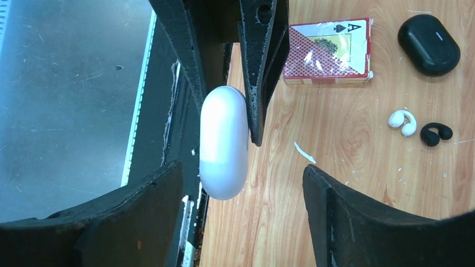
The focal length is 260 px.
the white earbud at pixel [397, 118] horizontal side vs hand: Right
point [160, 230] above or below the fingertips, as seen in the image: Below
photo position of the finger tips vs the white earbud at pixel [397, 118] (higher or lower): Lower
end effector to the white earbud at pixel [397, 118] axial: 10.0 cm
